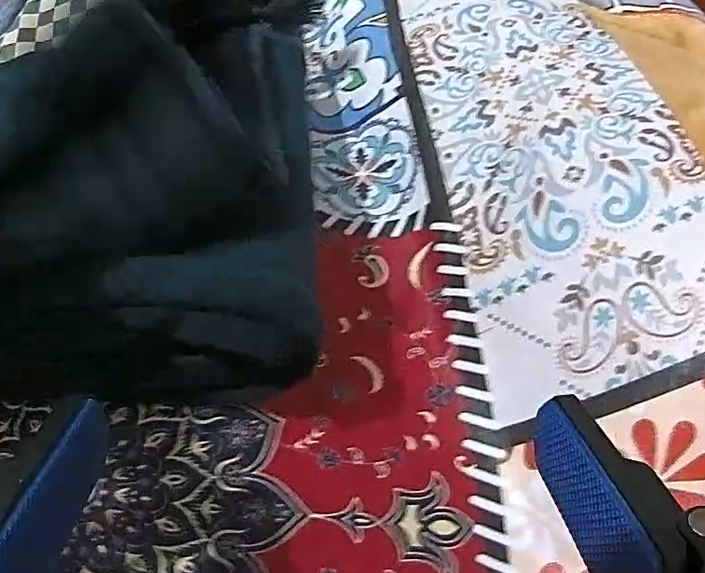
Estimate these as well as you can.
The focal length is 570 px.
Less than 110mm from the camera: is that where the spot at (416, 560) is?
No.

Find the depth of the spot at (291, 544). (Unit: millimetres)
~145mm.

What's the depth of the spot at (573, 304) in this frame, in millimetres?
~181mm.

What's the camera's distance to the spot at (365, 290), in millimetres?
~226mm.

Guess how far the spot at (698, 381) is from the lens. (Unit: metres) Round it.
~0.15m.

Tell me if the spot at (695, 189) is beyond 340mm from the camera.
No.

